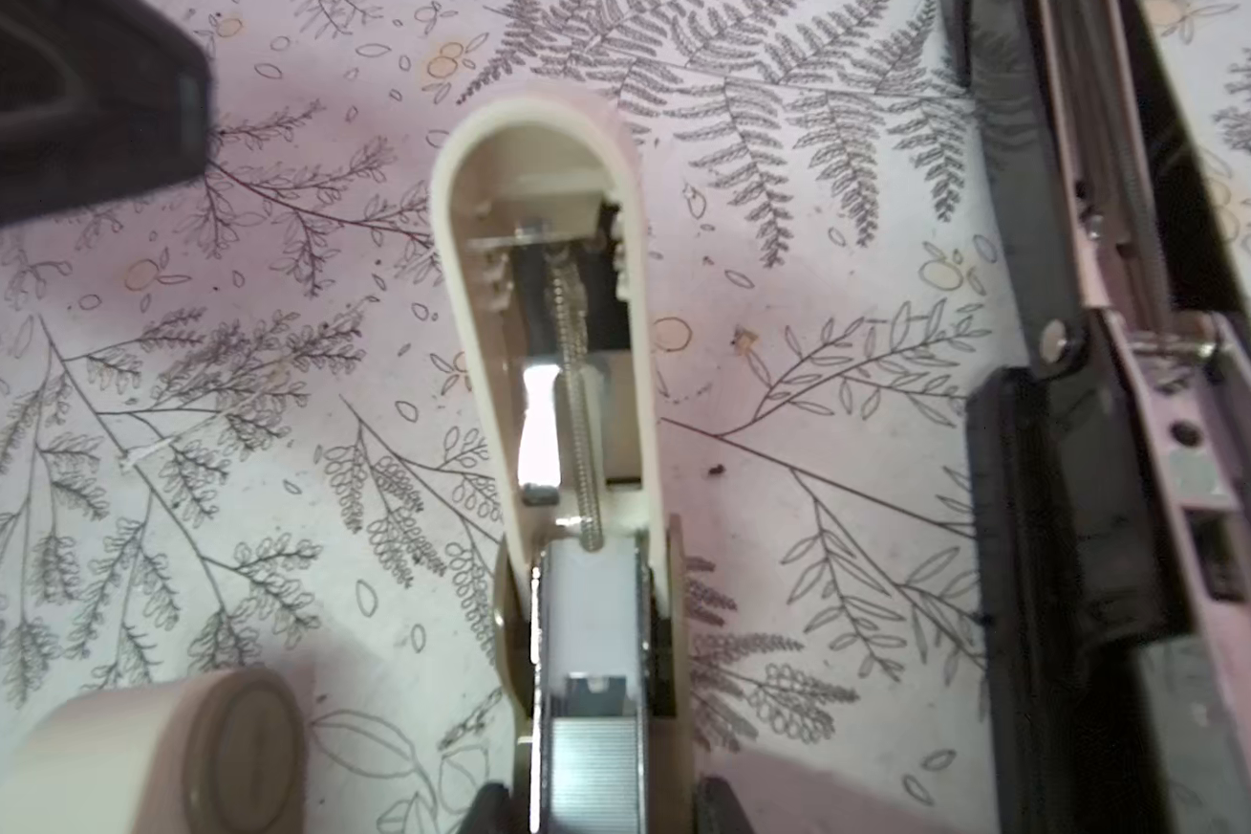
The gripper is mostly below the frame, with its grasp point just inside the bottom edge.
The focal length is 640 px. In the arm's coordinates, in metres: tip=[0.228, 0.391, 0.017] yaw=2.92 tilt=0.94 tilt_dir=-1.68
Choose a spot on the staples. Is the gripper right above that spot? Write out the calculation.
Staples: pixel (587, 770)
Spot straight below the gripper: (599, 821)
Offset right in the image ≈ 0.001 m
Offset up in the image ≈ 0.005 m
Image right, in the arm's axes = (cos(yaw), sin(yaw)) = (cos(2.92), sin(2.92)) = (-0.976, 0.220)
Image up, in the arm's axes = (-sin(yaw), cos(yaw)) = (-0.220, -0.976)
Move = offset right × image right + offset up × image up = 0.001 × (-0.976, 0.220) + 0.005 × (-0.220, -0.976) = (-0.002, -0.005) m
New position = tip + move = (0.228, 0.391) + (-0.002, -0.005) = (0.226, 0.386) m
Distance to move = √((-0.002)² + (-0.005)²) = 0.005 m
Lined up (within 0.02 m)? 0.005 < 0.02, so yes
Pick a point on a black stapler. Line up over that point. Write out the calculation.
Black stapler: pixel (1139, 493)
Spot straight below the gripper: (599, 821)
Offset right in the image ≈ 0.073 m
Offset up in the image ≈ 0.034 m
Image right, in the arm's axes = (cos(yaw), sin(yaw)) = (cos(2.92), sin(2.92)) = (-0.976, 0.220)
Image up, in the arm's axes = (-sin(yaw), cos(yaw)) = (-0.220, -0.976)
Move = offset right × image right + offset up × image up = 0.073 × (-0.976, 0.220) + 0.034 × (-0.220, -0.976) = (-0.079, -0.017) m
New position = tip + move = (0.228, 0.391) + (-0.079, -0.017) = (0.149, 0.374) m
Distance to move = √((-0.079)² + (-0.017)²) = 0.081 m
Lined up already (within 0.02 m)? 0.081 ≥ 0.02, so no
